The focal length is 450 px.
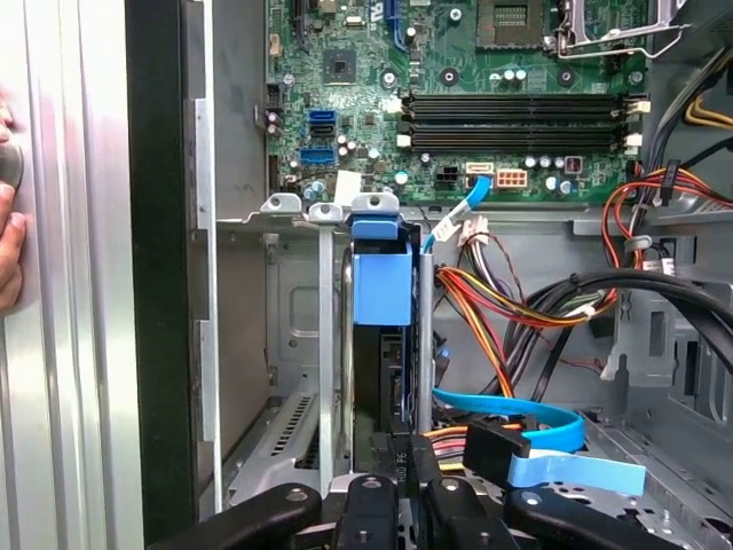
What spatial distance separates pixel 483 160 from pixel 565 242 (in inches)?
3.16

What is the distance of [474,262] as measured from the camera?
0.976ft

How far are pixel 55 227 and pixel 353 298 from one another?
0.934 feet

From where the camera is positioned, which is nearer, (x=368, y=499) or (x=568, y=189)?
(x=368, y=499)

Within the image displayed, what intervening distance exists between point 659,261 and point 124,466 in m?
0.401

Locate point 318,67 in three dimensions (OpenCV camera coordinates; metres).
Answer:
(-0.032, -0.142, 0.300)

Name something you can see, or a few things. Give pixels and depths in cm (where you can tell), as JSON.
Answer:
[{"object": "disk", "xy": [381, 345], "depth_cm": 17.2}, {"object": "flat blue cable", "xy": [559, 438]}]

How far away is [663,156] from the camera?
30.4cm

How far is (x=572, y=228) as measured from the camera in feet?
1.014

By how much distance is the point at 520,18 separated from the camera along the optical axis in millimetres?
291

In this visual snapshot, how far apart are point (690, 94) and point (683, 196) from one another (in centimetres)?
6.7

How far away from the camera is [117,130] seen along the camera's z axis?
0.327 metres

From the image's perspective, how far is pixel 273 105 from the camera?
0.975ft

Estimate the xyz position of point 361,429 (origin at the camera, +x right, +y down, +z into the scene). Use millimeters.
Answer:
(-2, 58, 176)

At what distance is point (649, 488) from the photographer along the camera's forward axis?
8.76 inches

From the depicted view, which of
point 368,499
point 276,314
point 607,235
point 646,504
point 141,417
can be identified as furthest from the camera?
point 276,314

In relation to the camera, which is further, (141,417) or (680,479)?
(680,479)

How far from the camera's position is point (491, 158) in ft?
0.978
